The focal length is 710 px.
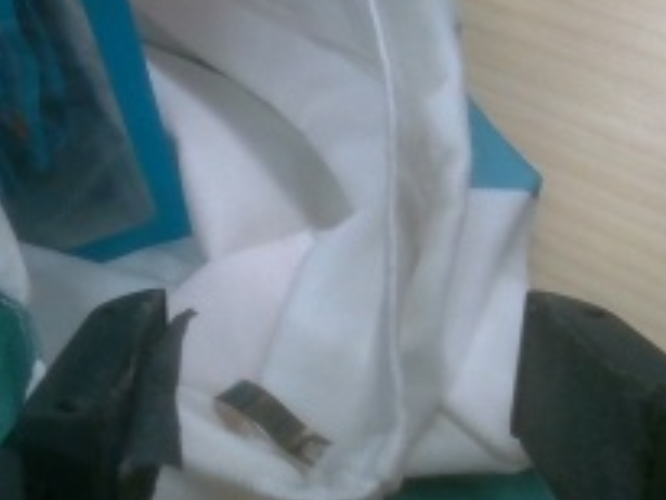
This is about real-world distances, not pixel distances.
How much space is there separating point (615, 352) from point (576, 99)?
7.86 inches

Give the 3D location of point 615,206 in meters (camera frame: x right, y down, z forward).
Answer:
(0.090, -0.014, 0.235)

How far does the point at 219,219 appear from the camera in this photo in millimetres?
203

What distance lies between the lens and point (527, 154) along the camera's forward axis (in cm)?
25.0

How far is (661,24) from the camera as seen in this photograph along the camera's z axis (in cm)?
28.6

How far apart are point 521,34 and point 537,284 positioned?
11.8cm

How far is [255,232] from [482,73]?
0.12 m

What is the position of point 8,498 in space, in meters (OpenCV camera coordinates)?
(-0.029, 0.022, 0.059)

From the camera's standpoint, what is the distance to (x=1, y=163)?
0.19 m

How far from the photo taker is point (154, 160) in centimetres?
19.4

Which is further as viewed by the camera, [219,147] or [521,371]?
[219,147]

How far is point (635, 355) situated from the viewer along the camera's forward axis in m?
0.08

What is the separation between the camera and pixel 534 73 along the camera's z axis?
0.898 feet

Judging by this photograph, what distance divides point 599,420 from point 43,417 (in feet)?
0.20

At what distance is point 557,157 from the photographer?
0.815 feet

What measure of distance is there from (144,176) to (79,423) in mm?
138

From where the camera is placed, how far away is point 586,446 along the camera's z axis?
0.278ft

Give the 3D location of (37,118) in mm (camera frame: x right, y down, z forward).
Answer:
(-77, -34, 179)

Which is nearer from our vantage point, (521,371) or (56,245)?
(521,371)

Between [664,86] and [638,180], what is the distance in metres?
0.05
